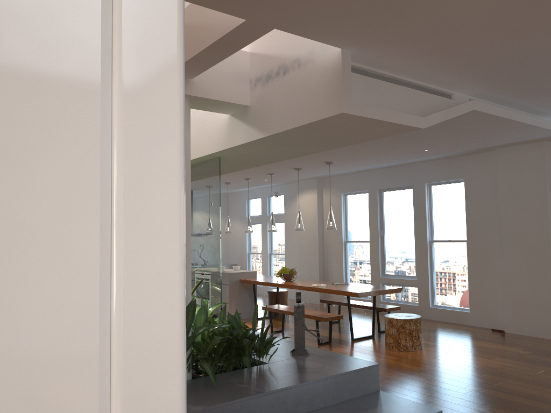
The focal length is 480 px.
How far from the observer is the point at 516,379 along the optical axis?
4.71 meters

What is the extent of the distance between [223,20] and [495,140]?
3871mm

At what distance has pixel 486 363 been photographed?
209 inches

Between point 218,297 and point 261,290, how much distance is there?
7500 mm

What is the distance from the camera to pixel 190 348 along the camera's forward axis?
372cm

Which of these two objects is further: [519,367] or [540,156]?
[540,156]

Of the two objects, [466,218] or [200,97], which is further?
[466,218]

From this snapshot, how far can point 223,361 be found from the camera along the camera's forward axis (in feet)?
12.9

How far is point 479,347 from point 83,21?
6711 millimetres

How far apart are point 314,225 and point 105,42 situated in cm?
1026

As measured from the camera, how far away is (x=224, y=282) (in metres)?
8.54

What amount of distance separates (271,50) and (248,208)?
29.8 ft

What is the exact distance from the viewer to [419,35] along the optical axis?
3.04 metres

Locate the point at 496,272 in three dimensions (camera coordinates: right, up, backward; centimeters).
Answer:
(334, -100, -721)

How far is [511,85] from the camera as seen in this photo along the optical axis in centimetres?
411

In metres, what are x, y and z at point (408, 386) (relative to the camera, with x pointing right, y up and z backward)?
(1.27, -1.72, -4.55)

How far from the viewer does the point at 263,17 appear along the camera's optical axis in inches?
108

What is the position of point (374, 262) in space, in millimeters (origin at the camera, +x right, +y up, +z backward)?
(1903, -1068, -9149)

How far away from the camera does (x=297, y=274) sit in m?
7.92

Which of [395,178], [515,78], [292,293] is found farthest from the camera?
[292,293]

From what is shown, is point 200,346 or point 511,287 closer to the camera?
point 200,346

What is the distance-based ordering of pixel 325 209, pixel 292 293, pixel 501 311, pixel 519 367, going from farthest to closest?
1. pixel 292 293
2. pixel 325 209
3. pixel 501 311
4. pixel 519 367

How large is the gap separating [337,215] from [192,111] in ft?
18.3
